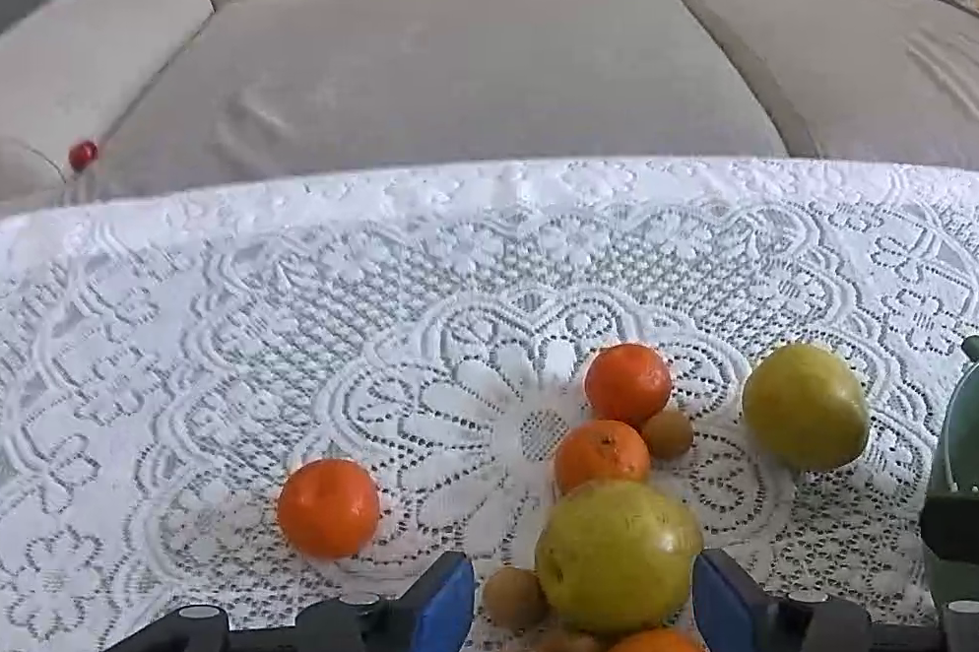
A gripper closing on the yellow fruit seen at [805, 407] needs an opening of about 0.061 meters.
